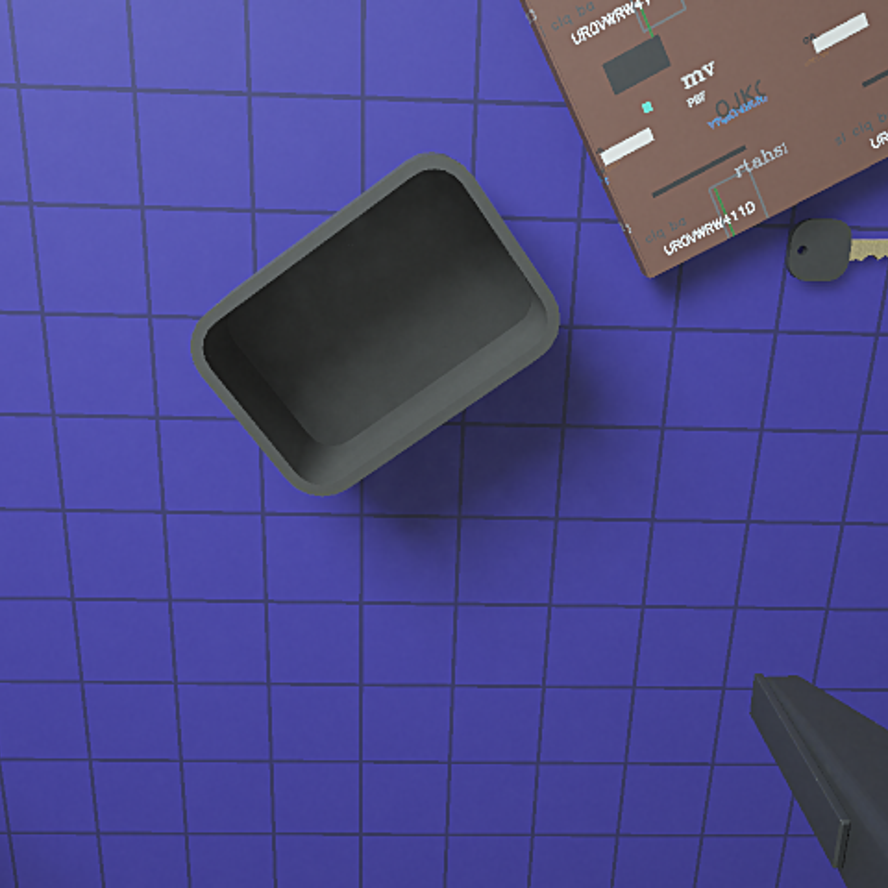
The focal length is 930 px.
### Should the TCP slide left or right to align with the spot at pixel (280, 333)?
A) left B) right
A)

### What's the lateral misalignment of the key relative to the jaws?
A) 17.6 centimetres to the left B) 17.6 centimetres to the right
B)

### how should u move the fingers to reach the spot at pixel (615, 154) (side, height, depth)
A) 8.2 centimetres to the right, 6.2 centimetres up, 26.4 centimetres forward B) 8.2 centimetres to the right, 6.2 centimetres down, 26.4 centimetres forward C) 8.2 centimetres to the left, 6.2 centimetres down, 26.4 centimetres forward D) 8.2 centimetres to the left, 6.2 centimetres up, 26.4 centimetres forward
A)

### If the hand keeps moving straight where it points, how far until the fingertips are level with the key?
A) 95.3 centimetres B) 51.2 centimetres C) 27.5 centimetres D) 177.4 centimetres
C)

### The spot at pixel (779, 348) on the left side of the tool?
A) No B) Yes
A)

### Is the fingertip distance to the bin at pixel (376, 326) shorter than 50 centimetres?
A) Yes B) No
A)

